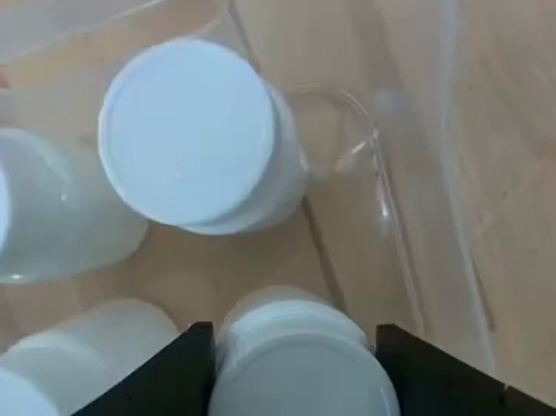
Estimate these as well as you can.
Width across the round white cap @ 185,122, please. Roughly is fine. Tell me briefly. The round white cap @ 185,122: about 34 mm.
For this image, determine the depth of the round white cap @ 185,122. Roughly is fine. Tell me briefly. Roughly 91 mm.
